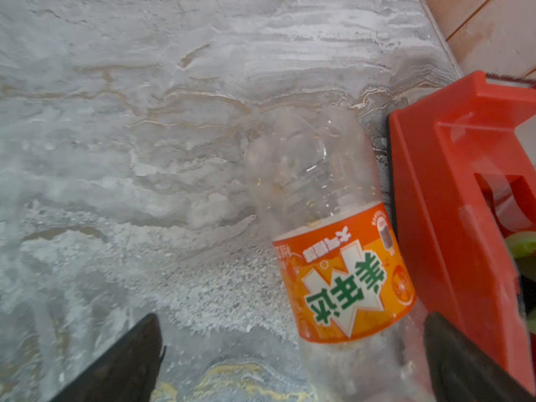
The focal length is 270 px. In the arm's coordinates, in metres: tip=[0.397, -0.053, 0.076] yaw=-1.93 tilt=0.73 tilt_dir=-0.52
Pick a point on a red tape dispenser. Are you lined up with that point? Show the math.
Red tape dispenser: pixel (471, 207)
Going straight down, the gripper lands at: (272, 296)
Offset right in the image: about 0.081 m
Offset up in the image: about 0.040 m
Image right, in the arm's axes = (cos(yaw), sin(yaw)) = (cos(-1.93), sin(-1.93)) = (-0.352, -0.936)
Image up, in the arm's axes = (-sin(yaw), cos(yaw)) = (0.936, -0.352)
Move = offset right * image right + offset up * image up = 0.081 * (-0.352, -0.936) + 0.040 * (0.936, -0.352) = (0.009, -0.090) m
New position = tip + move = (0.397, -0.053) + (0.009, -0.090) = (0.406, -0.143) m
Length of the move = sqrt(0.009^2 + (-0.090)^2) = 0.090 m
Lined up (within 0.02 m)? 0.090 >= 0.02, so no
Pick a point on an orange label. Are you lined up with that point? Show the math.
Orange label: pixel (343, 271)
Going straight down, the gripper lands at: (272, 296)
Offset right in the image: about 0.022 m
Offset up in the image: about 0.017 m
Image right, in the arm's axes = (cos(yaw), sin(yaw)) = (cos(-1.93), sin(-1.93)) = (-0.352, -0.936)
Image up, in the arm's axes = (-sin(yaw), cos(yaw)) = (0.936, -0.352)
Move = offset right * image right + offset up * image up = 0.022 * (-0.352, -0.936) + 0.017 * (0.936, -0.352) = (0.008, -0.027) m
New position = tip + move = (0.397, -0.053) + (0.008, -0.027) = (0.405, -0.080) m
Length of the move = sqrt(0.008^2 + (-0.027)^2) = 0.028 m
Lined up (within 0.02 m)? 0.028 >= 0.02, so no
